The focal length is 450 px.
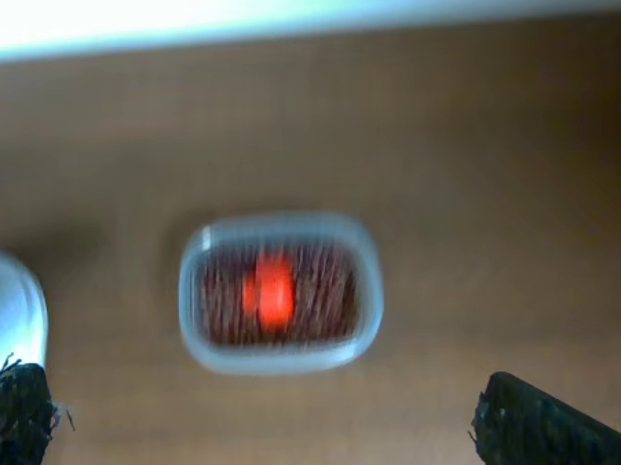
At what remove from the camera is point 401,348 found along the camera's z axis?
42.5cm

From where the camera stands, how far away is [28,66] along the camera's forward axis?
21.84 inches

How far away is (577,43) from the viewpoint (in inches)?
23.86

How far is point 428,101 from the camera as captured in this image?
0.56m

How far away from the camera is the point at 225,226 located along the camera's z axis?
18.46 inches

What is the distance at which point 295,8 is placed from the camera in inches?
21.86

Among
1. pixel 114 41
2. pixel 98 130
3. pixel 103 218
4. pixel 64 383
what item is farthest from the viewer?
pixel 114 41

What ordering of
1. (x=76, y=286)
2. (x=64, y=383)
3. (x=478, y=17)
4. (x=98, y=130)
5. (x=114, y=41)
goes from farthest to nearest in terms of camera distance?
(x=478, y=17) > (x=114, y=41) > (x=98, y=130) > (x=76, y=286) > (x=64, y=383)

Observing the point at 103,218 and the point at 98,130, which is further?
the point at 98,130

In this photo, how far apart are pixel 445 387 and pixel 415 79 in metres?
0.37

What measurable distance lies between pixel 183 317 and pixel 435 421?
23.6 centimetres

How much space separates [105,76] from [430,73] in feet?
1.36

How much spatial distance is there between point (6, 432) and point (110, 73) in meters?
0.57

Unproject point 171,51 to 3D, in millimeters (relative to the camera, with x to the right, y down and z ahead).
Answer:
(-185, -240, 574)

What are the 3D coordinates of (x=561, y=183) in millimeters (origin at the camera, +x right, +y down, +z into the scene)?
(273, -54, 512)

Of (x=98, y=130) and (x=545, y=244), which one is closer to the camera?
(x=545, y=244)

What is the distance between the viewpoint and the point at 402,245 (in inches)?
18.49

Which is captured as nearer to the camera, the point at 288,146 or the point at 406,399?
the point at 406,399

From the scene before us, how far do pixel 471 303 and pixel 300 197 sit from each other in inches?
7.93

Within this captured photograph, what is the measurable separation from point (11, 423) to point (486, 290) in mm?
441

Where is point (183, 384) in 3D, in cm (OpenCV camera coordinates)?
(-11.6, 13.9, 40.1)

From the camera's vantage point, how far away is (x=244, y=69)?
56.5 centimetres

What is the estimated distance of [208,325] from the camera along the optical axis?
376 mm
